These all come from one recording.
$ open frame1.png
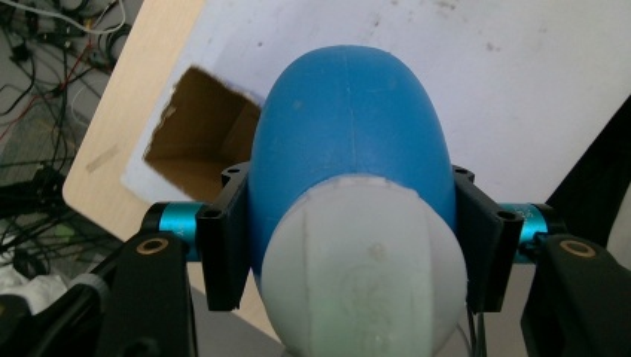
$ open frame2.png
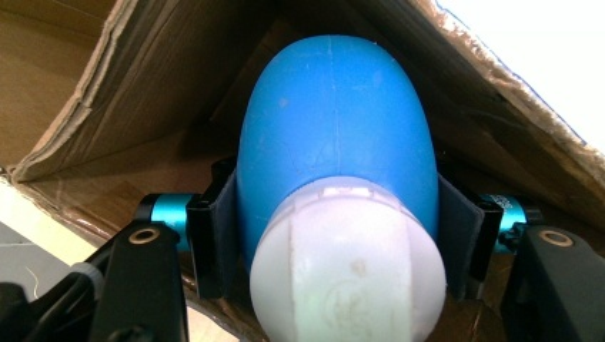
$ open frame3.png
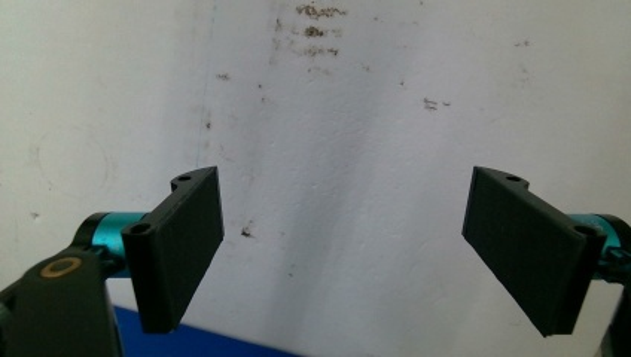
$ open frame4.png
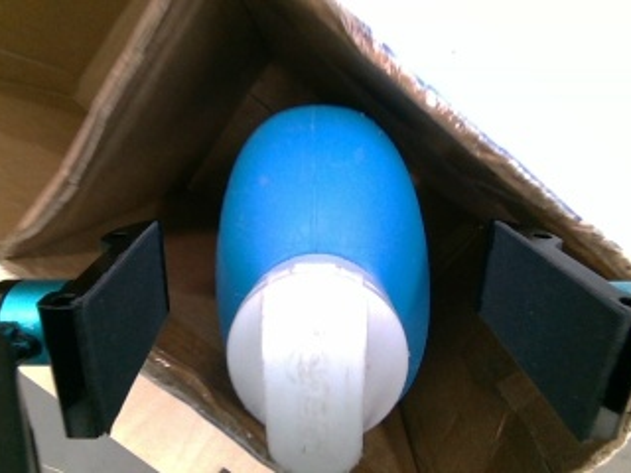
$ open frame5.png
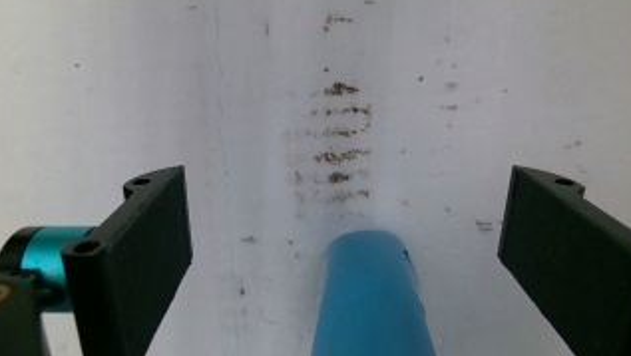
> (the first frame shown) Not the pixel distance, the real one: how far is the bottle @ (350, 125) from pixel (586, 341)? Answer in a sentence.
They're about 0.061m apart.
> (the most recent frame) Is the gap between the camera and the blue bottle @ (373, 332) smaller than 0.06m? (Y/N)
N
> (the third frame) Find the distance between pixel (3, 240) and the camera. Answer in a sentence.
It's roughly 0.240m from the lens.
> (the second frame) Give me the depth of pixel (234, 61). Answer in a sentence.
Pixel (234, 61) sits about 0.191m away.
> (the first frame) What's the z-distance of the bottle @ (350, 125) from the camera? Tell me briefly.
About 0.083m from the camera.
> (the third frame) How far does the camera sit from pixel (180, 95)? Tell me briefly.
Estimated at 0.203m.
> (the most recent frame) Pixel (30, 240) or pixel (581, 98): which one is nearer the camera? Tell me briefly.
Looks like pixel (30, 240).
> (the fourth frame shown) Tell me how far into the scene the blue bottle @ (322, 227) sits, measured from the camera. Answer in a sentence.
I'd estimate 0.089m.
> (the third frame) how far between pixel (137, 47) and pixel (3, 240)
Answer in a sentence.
They're about 0.182m apart.
